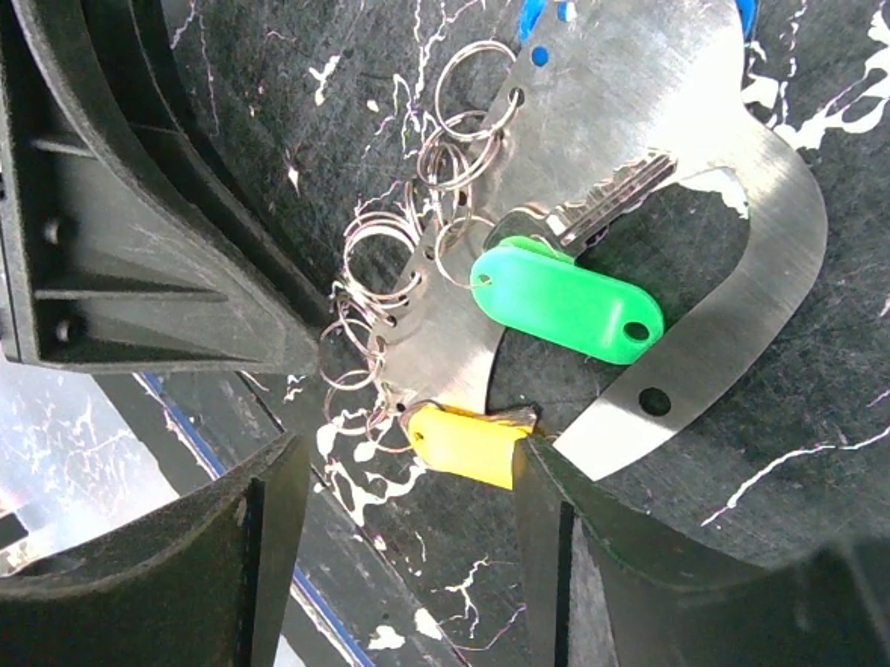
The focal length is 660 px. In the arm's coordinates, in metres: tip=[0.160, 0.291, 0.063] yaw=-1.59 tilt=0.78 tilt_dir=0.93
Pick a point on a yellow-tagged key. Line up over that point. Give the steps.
Yellow-tagged key: at (464, 442)
Spot straight below the gripper: (521, 372)
Offset right in the image ≈ -0.015 m
Offset up in the image ≈ -0.026 m
Image right, in the arm's axes = (cos(yaw), sin(yaw)) = (cos(-1.59), sin(-1.59)) = (-0.019, -1.000)
Image up, in the arm's axes = (-sin(yaw), cos(yaw)) = (1.000, -0.019)
Move = offset right * image right + offset up * image up = -0.015 * (-0.019, -1.000) + (-0.026) * (1.000, -0.019) = (-0.026, 0.015) m
Goal = tip + move = (0.160, 0.291) + (-0.026, 0.015) = (0.134, 0.306) m
Length of the move = sqrt((-0.026)^2 + 0.015^2) = 0.030 m
Lined up before the move (within 0.02 m)? 0.030 >= 0.02, so no
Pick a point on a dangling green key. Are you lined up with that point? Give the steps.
Dangling green key: at (549, 298)
Spot straight below the gripper: (521, 372)
Offset right in the image ≈ 0.011 m
Offset up in the image ≈ 0.026 m
Image right, in the arm's axes = (cos(yaw), sin(yaw)) = (cos(-1.59), sin(-1.59)) = (-0.019, -1.000)
Image up, in the arm's axes = (-sin(yaw), cos(yaw)) = (1.000, -0.019)
Move = offset right * image right + offset up * image up = 0.011 * (-0.019, -1.000) + 0.026 * (1.000, -0.019) = (0.026, -0.011) m
Goal = tip + move = (0.160, 0.291) + (0.026, -0.011) = (0.186, 0.280) m
Length of the move = sqrt(0.026^2 + (-0.011)^2) = 0.028 m
Lined up (within 0.02 m)? 0.028 >= 0.02, so no
